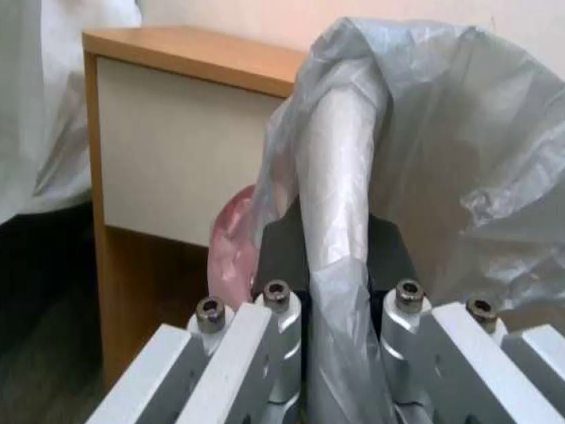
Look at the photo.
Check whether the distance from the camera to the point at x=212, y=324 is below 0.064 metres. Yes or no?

no

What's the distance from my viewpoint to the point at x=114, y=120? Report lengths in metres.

0.367 metres

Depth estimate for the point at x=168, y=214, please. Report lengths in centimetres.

39.9 centimetres

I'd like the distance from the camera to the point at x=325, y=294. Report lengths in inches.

3.9 inches

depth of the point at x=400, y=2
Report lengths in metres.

0.589 metres

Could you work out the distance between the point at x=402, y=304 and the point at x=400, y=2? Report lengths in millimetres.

609 millimetres

